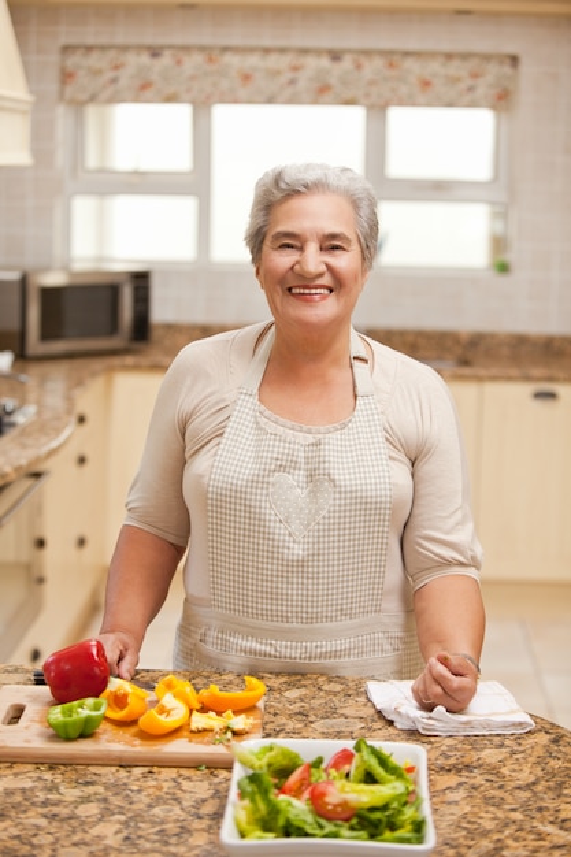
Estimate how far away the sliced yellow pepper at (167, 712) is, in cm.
228.5
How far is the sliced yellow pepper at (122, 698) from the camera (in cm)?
233.8
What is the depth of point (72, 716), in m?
2.28
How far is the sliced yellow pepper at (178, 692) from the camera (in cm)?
235.6
